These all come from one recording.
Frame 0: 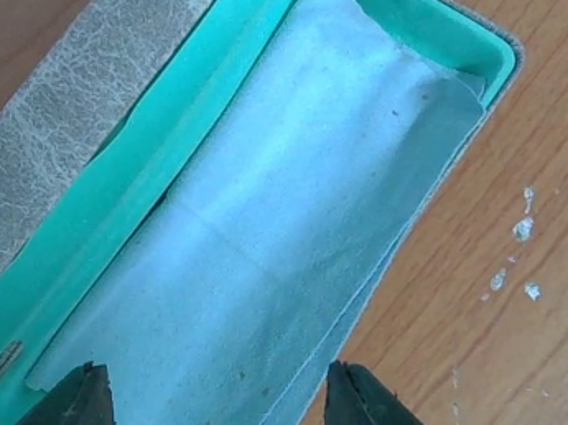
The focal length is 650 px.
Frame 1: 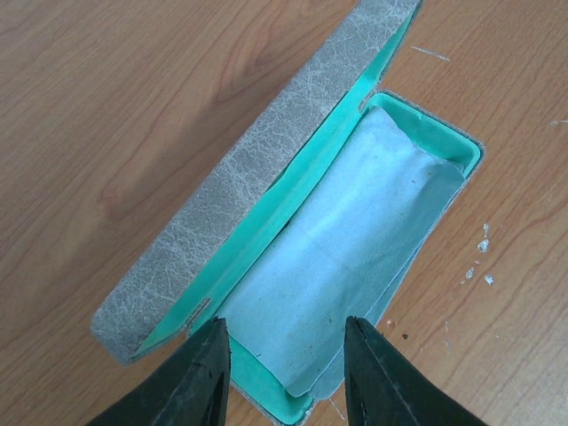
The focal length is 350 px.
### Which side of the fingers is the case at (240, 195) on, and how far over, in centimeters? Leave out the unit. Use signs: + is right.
-1.4

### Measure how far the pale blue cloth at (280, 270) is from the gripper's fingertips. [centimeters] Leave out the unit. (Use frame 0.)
8.0

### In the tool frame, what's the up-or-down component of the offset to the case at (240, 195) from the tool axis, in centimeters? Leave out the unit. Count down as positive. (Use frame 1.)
-3.3

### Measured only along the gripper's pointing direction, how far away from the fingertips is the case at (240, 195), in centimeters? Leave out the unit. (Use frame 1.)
2.5

